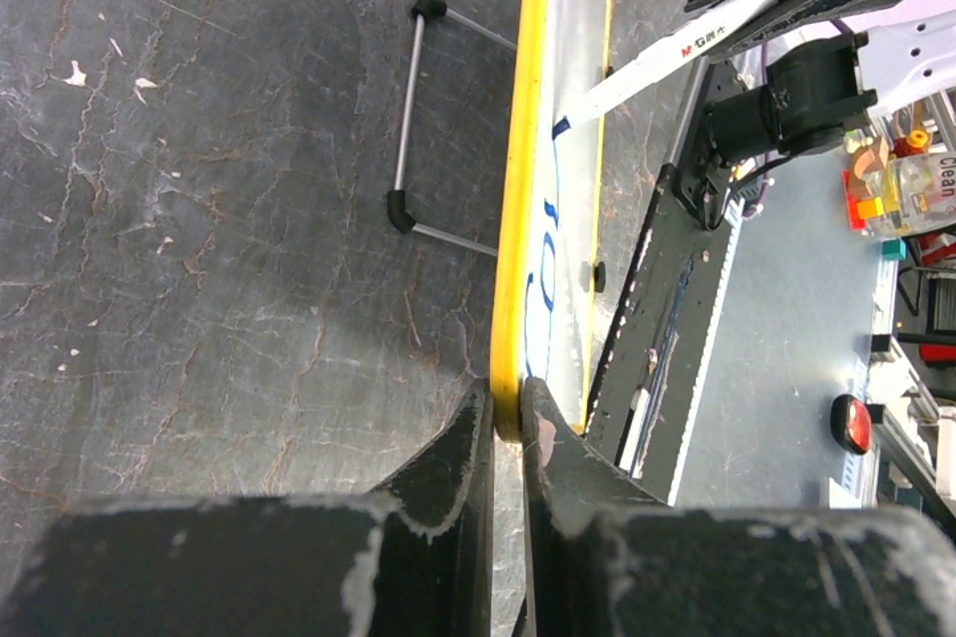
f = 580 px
Estimate the distance from the fingertips to the board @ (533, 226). In centimeters, please. ~4.3 centimeters
How far must I push the gripper forward so the fingertips line up with the marker @ (700, 33)? In centimeters, please. ~9.1 centimeters
How far must I translate sideways so my jaws align with the marker @ (700, 33)? In centimeters, please. 5.7 centimeters right
